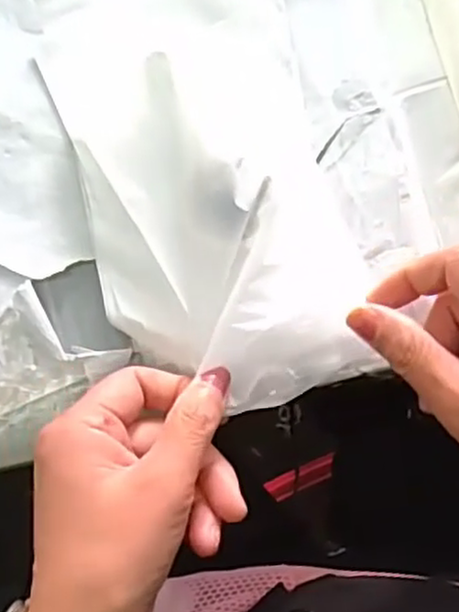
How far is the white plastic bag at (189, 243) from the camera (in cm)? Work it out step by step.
Edge pixels: (157, 31), (263, 409)
Actual size ≈ 18.8 cm
Size in pixels = √((263 - 157)² + (409 - 31)²) = 393 px
Focal length ≈ 710 px
Distance from the camera = focal length × actual size / size in pixels = 710 × 18.8 / 393 = 34.0 cm
